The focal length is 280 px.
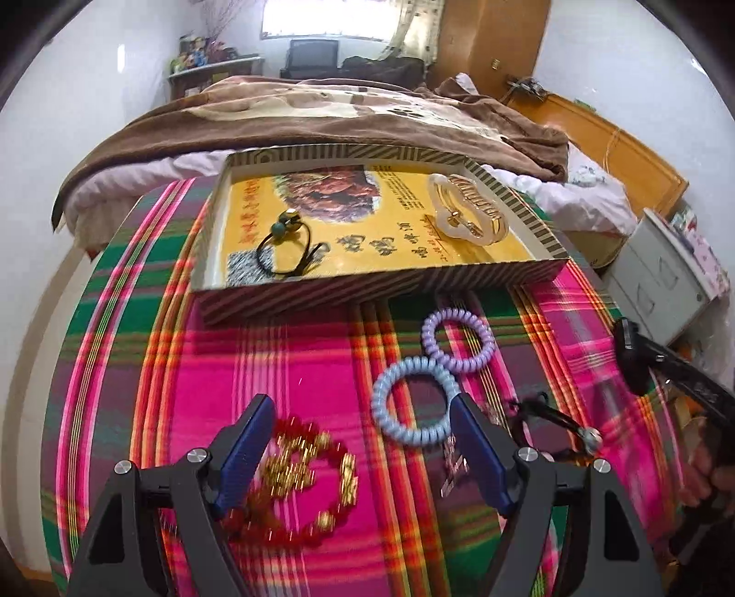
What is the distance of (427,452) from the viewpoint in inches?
5.50

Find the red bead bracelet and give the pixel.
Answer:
(294, 487)

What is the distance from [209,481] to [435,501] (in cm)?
11.2

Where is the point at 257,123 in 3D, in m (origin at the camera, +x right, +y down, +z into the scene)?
(-0.272, -0.505, 0.552)

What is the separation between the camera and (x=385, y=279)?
0.576 feet

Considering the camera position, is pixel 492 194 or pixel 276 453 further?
pixel 492 194

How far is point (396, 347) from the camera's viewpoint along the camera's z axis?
0.178 metres

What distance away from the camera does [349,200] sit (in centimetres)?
26.8

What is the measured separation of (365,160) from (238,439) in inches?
13.65

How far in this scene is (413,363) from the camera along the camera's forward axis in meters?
0.163

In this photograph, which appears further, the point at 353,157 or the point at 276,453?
the point at 353,157

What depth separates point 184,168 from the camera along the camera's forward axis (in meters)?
0.403

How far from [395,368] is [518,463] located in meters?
0.099

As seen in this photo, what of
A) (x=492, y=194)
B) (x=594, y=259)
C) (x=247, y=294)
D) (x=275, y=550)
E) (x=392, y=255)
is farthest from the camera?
(x=594, y=259)

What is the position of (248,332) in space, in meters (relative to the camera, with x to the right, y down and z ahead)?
(-0.074, 0.007, 0.169)

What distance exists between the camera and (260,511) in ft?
0.341

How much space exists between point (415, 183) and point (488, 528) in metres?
0.353

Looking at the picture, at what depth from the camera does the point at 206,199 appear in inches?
10.15
